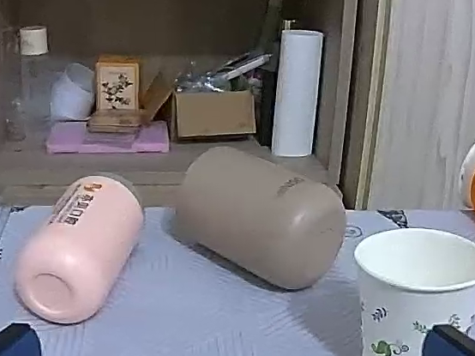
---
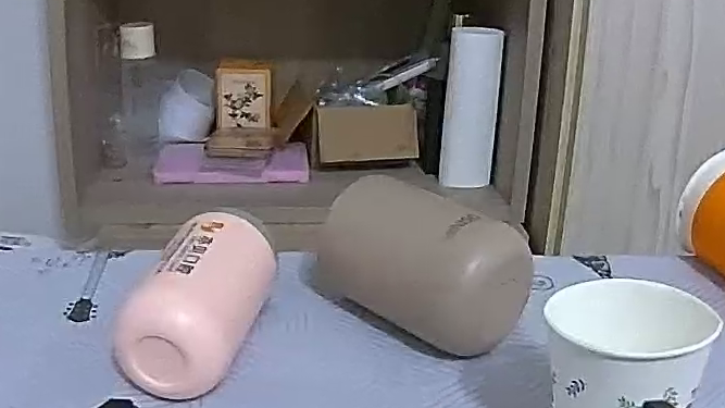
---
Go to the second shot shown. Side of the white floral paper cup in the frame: right.
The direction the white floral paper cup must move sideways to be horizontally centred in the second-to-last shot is left.
